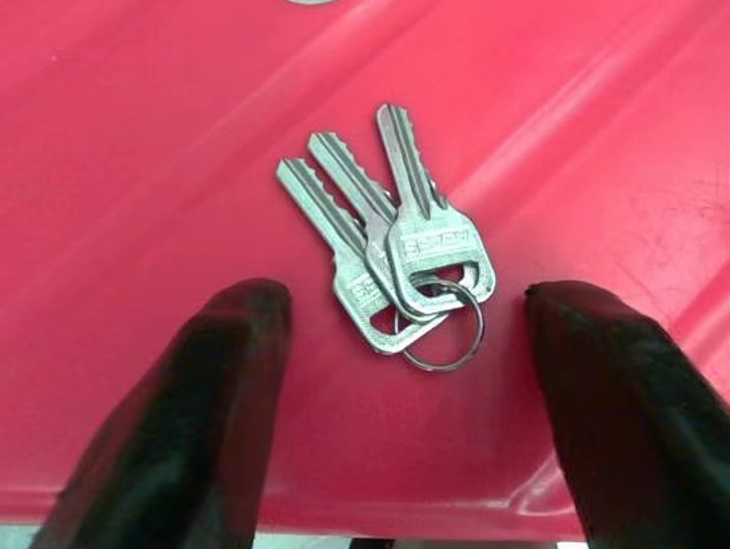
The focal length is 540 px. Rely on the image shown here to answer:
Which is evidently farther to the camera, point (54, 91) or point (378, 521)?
point (54, 91)

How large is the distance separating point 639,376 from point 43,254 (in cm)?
11.3

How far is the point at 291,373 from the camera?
0.339 ft

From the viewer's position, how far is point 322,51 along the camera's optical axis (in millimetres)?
119

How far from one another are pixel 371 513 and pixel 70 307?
73mm

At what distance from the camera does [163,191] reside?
0.378ft

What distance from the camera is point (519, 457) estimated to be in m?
0.10

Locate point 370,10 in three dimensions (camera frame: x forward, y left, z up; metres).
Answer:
(0.121, -0.001, 0.060)

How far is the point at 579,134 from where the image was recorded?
11.3 cm

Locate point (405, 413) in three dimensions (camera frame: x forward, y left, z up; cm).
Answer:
(10.0, -0.7, -2.6)

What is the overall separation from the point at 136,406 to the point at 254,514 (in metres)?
0.02

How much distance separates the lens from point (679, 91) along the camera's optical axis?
0.11 metres

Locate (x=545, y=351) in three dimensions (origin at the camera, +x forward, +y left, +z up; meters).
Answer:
(0.091, -0.031, -0.013)

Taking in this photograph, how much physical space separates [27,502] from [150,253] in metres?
0.05

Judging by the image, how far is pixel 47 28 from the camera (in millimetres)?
124

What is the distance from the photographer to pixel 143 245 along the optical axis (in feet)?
0.37

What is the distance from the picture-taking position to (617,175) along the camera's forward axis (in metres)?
0.11

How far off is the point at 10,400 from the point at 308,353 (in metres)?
0.06

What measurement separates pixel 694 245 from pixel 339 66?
0.08m
